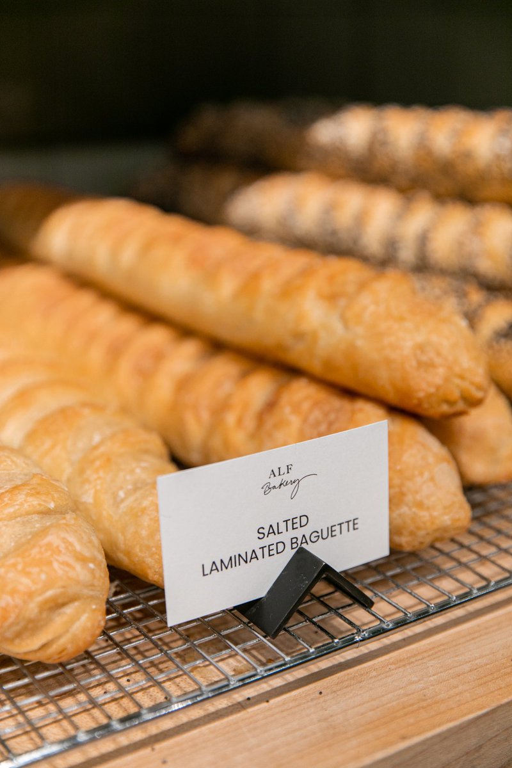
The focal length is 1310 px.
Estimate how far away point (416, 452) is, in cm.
53.0
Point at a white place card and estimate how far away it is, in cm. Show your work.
Pixel: (270, 518)
Opposite edges: (164, 562), (385, 468)
Span in the image = √((385 − 164)² + (562 − 468)²) = 240 px
Physical span ≈ 8.9 cm
Distance from the camera = focal length × physical span ÷ span in the image = 1310 × 8.9 ÷ 240 = 48.6 cm
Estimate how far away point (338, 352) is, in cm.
55.0
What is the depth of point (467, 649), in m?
0.48
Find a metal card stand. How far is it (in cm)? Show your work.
Pixel: (296, 591)
Opposite edges: (243, 614), (337, 573)
Span in the image = √((337 − 243)² + (614 − 573)²) = 103 px
Physical span ≈ 3.8 cm
Distance from the camera = focal length × physical span ÷ span in the image = 1310 × 3.8 ÷ 103 = 48.3 cm
